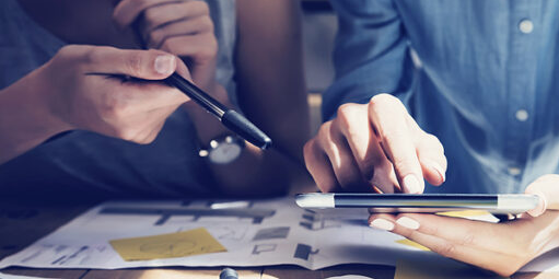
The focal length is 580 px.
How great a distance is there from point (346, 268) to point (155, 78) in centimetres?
28

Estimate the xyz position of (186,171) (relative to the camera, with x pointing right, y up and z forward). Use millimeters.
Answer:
(-137, -47, 861)

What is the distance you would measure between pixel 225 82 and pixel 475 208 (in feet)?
1.55

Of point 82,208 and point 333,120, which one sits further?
point 82,208

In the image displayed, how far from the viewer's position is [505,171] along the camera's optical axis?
834 millimetres

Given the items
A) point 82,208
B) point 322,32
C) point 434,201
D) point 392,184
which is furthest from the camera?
point 322,32

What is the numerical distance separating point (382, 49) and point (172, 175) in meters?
0.35

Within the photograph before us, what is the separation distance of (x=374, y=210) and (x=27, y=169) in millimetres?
551

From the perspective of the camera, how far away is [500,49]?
0.79 m

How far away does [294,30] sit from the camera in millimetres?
864

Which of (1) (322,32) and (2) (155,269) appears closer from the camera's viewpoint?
(2) (155,269)

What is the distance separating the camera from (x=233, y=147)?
2.71 ft

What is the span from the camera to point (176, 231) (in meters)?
0.64

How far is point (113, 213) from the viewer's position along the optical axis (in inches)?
28.5

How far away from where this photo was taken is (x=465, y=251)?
48cm

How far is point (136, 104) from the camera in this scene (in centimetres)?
64

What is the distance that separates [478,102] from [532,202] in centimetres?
40

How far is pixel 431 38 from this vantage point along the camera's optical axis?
82 centimetres

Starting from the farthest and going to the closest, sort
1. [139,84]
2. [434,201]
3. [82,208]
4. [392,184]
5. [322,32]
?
[322,32]
[82,208]
[139,84]
[392,184]
[434,201]

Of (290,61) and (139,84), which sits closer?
(139,84)

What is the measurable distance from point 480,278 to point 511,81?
0.39m

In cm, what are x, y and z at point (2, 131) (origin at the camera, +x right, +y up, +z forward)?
(-34, 1, 72)

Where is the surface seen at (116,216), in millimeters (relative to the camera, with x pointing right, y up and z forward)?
(-198, -93, 714)
